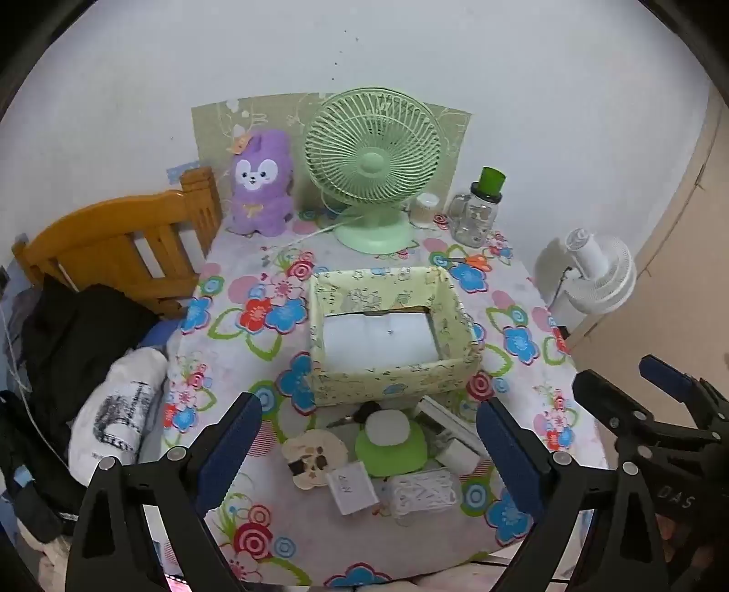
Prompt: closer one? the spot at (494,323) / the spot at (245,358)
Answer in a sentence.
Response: In the comparison between the spot at (494,323) and the spot at (245,358), the closer to the camera is the spot at (245,358).

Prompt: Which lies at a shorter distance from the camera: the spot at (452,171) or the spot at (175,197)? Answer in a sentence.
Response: Of the two, the spot at (452,171) and the spot at (175,197), the one nearest the camera is the spot at (175,197).

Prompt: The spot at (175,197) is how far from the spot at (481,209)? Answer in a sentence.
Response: The Euclidean distance from the spot at (481,209) to the spot at (175,197) measures 27.3 in.

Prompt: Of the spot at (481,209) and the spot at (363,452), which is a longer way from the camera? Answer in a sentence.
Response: Checking the spot at (481,209) against the spot at (363,452), the farther from the camera turns out to be the spot at (481,209).

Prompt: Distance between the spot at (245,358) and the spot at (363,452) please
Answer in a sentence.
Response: The spot at (363,452) lies at a distance from the spot at (245,358) of about 8.7 in.

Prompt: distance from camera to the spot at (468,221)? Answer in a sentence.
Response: Measured from the camera, the spot at (468,221) is 22.5 in away.

